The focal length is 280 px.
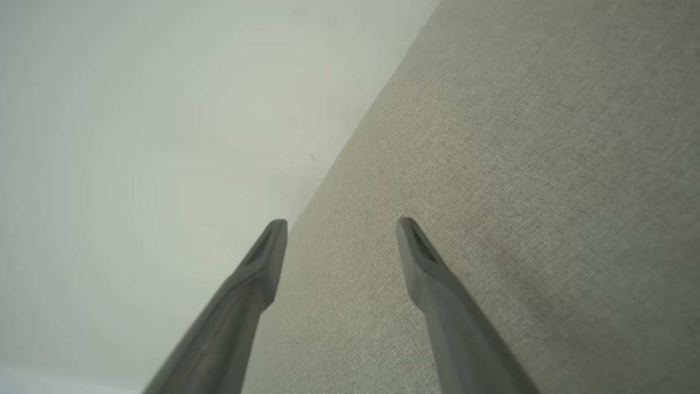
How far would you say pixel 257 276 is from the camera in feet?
0.27

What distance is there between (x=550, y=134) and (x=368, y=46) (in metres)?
0.47

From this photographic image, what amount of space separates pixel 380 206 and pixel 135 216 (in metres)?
0.66

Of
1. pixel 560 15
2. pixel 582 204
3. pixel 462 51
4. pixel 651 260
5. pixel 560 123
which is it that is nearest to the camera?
pixel 651 260

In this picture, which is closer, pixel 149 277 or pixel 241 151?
pixel 241 151

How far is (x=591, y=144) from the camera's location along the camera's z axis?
131 mm

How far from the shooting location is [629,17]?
14.0 cm

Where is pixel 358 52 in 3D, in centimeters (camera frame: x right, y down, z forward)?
(1.6, -27.7, 54.3)

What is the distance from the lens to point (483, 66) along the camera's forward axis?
220 millimetres

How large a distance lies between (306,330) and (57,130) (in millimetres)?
654

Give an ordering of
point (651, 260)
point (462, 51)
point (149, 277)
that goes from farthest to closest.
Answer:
point (149, 277)
point (462, 51)
point (651, 260)

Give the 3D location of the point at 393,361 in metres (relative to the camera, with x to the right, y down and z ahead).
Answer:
(0.029, 0.109, 0.172)

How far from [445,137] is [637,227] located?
0.14 m

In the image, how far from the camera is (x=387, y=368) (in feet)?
0.57

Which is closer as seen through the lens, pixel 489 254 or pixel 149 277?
pixel 489 254

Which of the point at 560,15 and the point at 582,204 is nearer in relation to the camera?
the point at 582,204

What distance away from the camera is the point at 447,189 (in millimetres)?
195

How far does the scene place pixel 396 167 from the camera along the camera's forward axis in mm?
261

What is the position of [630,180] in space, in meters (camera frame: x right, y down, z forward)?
(0.121, -0.007, 0.112)

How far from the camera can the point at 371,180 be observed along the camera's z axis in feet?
0.95

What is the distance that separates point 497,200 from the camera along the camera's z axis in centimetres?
15.9

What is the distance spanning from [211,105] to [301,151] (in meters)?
0.20

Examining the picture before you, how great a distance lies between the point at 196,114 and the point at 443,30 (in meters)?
0.48
